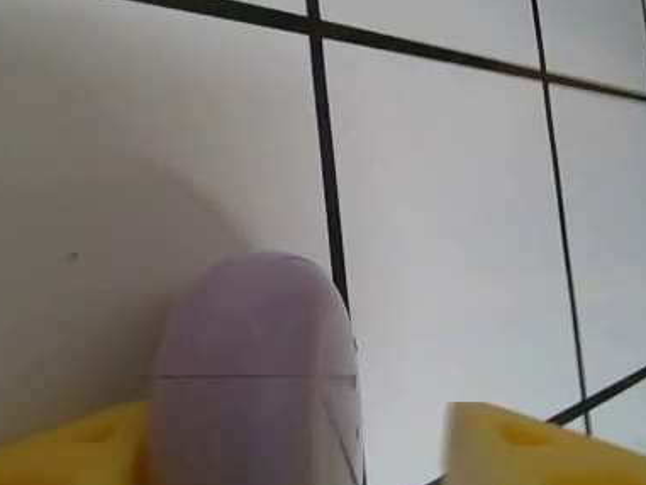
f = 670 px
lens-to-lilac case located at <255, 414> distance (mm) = 77
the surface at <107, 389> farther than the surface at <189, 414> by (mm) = 20
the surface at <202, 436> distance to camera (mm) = 78
